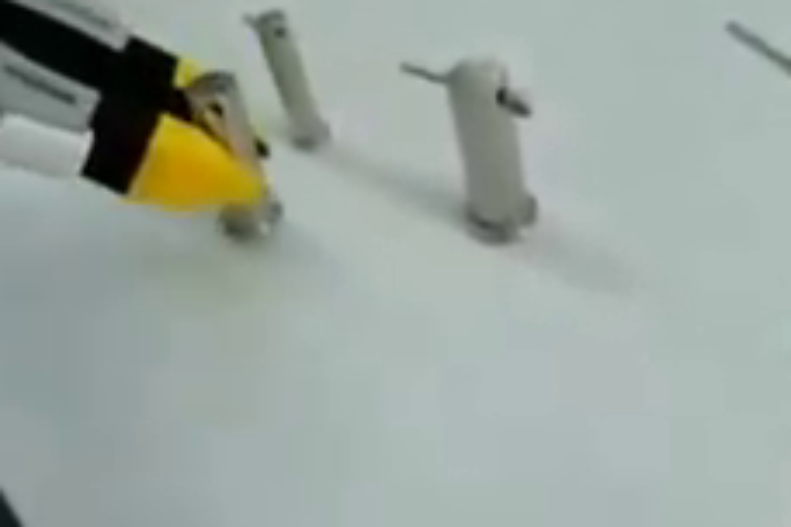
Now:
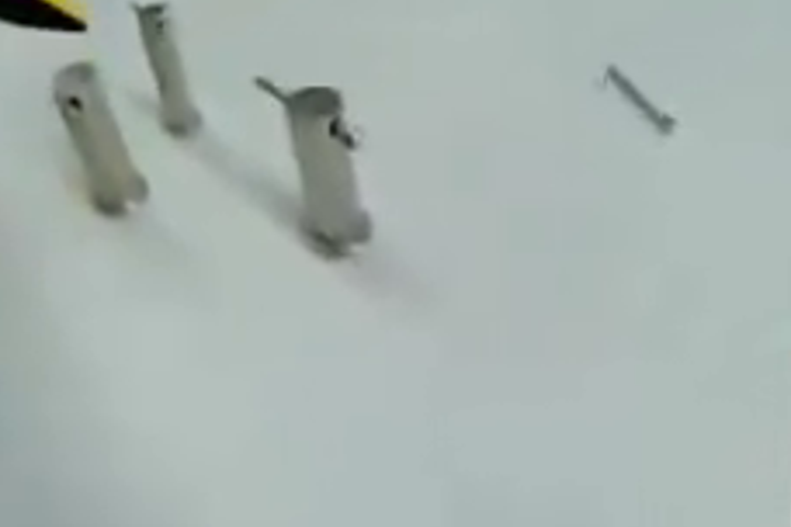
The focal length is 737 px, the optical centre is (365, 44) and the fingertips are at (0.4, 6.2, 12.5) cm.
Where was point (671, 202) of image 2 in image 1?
out of view
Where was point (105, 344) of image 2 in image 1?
[265, 366]
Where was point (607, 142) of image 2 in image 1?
[746, 93]
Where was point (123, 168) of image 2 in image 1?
[256, 184]
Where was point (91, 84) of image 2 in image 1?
[231, 91]
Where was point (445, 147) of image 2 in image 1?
[590, 120]
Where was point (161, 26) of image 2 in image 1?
[281, 33]
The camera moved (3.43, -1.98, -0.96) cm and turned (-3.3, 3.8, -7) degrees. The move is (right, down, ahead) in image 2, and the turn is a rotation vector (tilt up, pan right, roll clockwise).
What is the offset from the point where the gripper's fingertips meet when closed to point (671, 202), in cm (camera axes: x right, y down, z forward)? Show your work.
In image 1: out of view, so can't triangulate
Depth ≈ 26.6 cm
Right of the camera ≈ 11.9 cm
Down from the camera ≈ 6.2 cm
From the fingertips = (right, down, depth) − fingertips = (11.9, 6.2, 26.6) − (0.4, 6.2, 12.5) = (11.5, 0.0, 14.1) cm
If I closed now, would that point be between the fingertips? no
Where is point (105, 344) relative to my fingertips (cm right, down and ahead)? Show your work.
In image 1: (265, 366)
Lens distortion: too large to triangulate
Depth ≈ 23.5 cm
Right of the camera ≈ -9.2 cm
Down from the camera ≈ 10.7 cm
From the fingertips = (right, down, depth) − fingertips = (-9.2, 10.7, 23.5) − (0.4, 6.2, 12.5) = (-9.6, 4.5, 11.0) cm
If I closed now, would that point be between the fingertips? no
